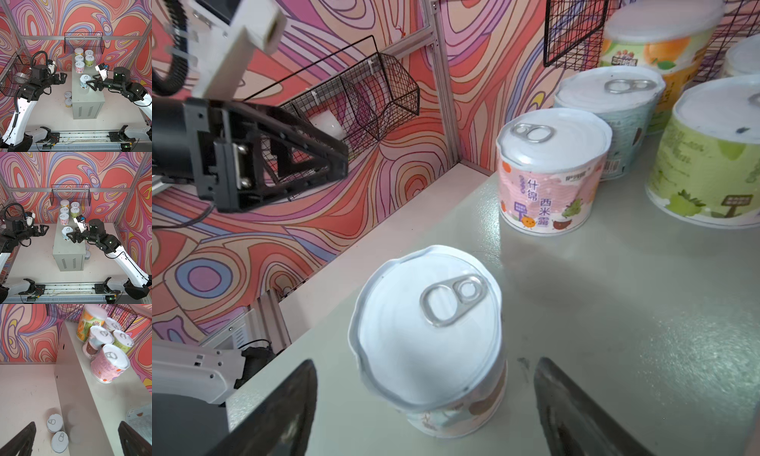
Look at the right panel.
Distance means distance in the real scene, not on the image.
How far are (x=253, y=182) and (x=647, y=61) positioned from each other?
0.320m

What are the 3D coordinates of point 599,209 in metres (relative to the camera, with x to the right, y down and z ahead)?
(0.116, -0.014, 0.228)

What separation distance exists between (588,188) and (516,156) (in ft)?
0.177

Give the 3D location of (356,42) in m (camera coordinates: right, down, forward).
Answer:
(-0.237, -0.413, 0.576)

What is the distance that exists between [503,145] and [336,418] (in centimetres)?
21.0

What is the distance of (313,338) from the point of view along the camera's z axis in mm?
185

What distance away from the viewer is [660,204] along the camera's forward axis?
219 mm

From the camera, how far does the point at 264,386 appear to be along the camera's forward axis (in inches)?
6.50

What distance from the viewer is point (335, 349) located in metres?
0.178

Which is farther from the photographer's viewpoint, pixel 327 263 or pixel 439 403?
pixel 327 263

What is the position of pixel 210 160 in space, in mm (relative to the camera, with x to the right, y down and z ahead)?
(-171, -44, 156)

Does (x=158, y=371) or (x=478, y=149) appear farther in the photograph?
(x=478, y=149)

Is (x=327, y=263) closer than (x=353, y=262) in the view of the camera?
No

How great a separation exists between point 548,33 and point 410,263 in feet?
1.199

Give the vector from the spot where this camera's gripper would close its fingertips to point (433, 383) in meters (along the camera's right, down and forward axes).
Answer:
(0.005, 0.008, 0.009)

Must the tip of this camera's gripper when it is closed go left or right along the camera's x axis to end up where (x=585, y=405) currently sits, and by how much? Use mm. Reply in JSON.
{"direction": "right", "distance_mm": 49}

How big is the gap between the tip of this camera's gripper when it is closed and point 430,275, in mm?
49

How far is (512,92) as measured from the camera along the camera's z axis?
67.0 centimetres

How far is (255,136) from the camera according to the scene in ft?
0.498

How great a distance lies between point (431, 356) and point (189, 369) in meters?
0.459

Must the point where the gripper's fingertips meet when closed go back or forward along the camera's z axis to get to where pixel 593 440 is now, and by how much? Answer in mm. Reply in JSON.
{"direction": "back", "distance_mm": 24}

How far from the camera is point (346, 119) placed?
2.039 ft

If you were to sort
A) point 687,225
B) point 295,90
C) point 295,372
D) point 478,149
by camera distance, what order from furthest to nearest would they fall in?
1. point 478,149
2. point 295,90
3. point 687,225
4. point 295,372

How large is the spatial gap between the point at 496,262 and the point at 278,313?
683 mm

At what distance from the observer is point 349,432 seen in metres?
0.145

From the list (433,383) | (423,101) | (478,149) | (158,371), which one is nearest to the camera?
(433,383)

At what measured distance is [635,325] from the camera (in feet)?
0.547
